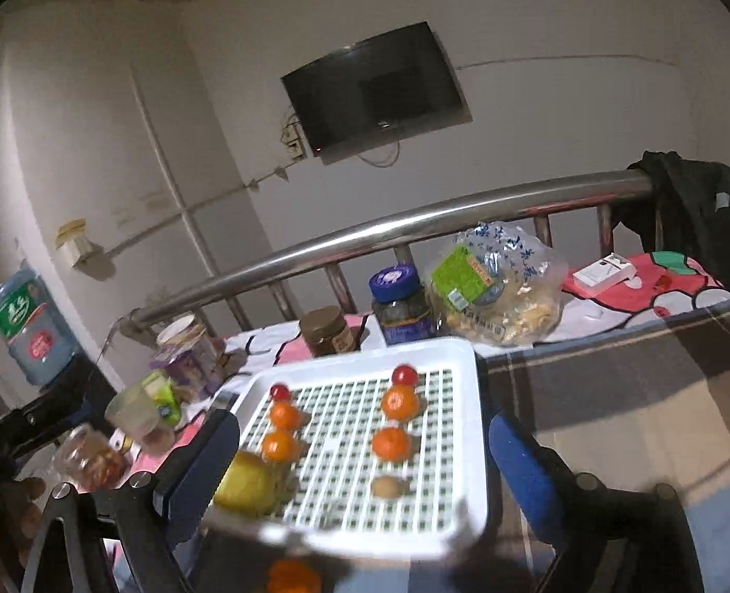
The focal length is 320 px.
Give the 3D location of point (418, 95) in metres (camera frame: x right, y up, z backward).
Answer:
(0.242, 0.920, -1.240)

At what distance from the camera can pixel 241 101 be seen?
4.778 ft

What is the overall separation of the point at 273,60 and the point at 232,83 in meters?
0.279

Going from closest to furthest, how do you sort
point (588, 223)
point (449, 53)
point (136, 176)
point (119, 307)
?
point (119, 307) → point (136, 176) → point (449, 53) → point (588, 223)

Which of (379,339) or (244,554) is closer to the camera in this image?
(244,554)

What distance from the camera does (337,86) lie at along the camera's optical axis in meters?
1.284

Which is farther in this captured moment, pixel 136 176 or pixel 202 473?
pixel 136 176

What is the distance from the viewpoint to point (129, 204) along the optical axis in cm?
98.5

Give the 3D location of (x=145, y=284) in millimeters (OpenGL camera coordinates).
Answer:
(-840, 62, -1025)

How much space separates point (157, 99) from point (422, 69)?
1257 millimetres

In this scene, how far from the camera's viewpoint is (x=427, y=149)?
55.96 inches

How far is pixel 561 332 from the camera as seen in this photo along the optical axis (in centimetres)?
36.1

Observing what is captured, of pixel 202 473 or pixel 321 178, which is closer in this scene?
pixel 202 473

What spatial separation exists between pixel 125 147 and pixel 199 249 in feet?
2.008

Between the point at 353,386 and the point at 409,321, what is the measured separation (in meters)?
0.110

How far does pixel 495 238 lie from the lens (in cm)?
36.0

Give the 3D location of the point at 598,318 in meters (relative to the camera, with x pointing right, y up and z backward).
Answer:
(0.318, -0.022, -0.354)

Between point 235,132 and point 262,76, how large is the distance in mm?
361

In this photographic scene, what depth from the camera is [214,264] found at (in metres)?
1.408

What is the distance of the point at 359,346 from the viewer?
1.666 ft

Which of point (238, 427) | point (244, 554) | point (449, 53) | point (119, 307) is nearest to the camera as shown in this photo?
point (238, 427)

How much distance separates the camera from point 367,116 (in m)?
1.336

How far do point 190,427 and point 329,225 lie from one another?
56.51 inches
